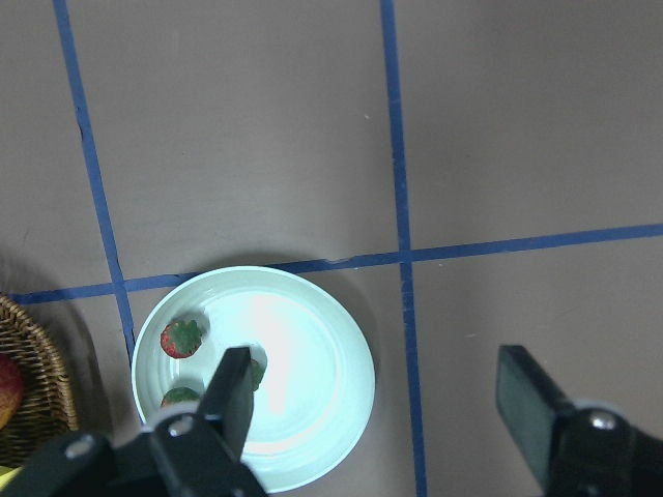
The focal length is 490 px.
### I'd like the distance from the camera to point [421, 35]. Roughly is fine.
Approximately 35 centimeters.

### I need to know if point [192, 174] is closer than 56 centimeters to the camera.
Yes.

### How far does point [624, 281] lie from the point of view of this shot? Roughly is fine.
39 centimeters or so.

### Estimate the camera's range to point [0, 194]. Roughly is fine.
Its depth is about 39 centimeters.

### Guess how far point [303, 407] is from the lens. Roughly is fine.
Somewhere near 41 centimeters.

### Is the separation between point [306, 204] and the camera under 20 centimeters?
No.

